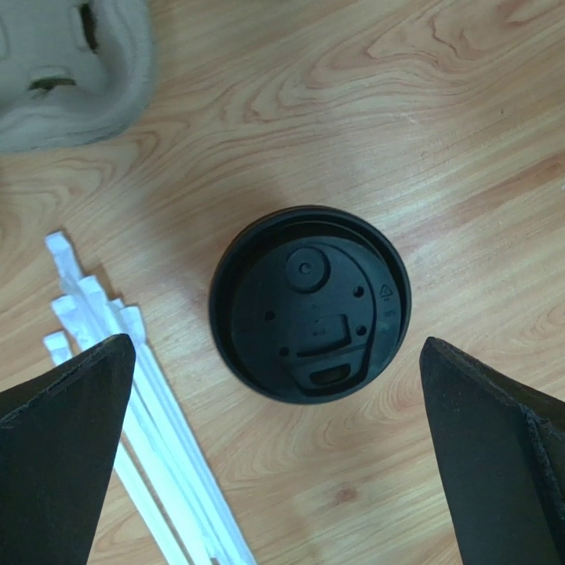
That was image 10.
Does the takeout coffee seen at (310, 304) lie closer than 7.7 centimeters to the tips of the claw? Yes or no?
Yes.
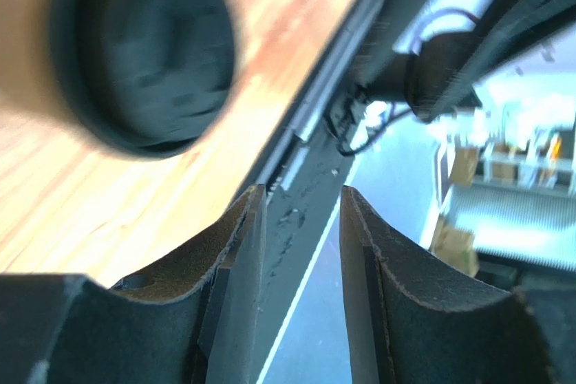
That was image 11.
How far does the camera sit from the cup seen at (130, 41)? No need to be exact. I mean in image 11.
15 centimeters.
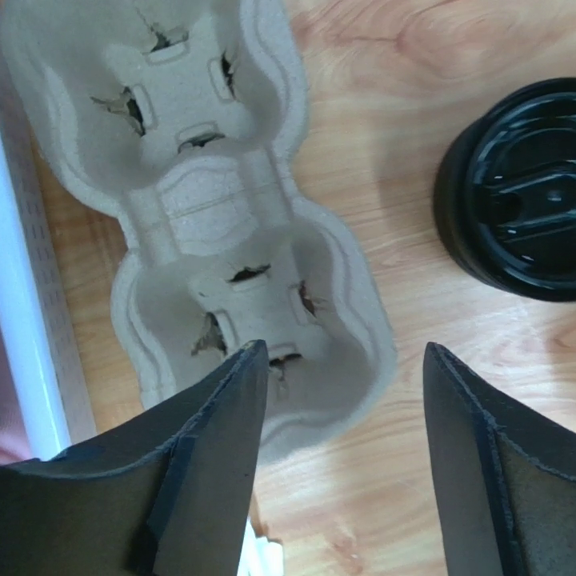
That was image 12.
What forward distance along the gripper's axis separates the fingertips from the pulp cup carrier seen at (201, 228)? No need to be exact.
7 centimeters.
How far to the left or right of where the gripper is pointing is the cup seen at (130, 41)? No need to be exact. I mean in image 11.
6 centimeters to the left.
